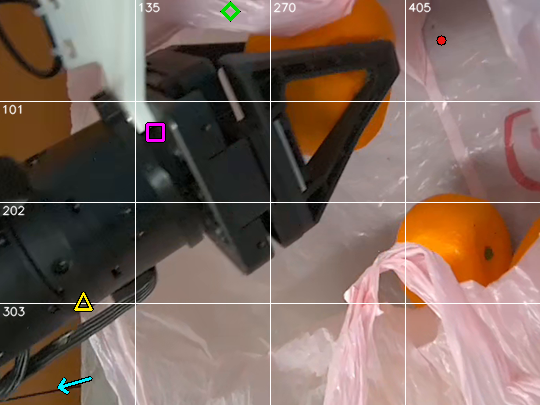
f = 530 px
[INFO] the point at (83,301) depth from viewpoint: 19.2 cm.
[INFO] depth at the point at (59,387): 79.5 cm.
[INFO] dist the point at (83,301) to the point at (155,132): 6.1 cm.
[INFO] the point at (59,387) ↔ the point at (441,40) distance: 70.1 cm.
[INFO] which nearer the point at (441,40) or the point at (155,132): The point at (155,132).
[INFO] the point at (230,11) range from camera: 20.6 cm.
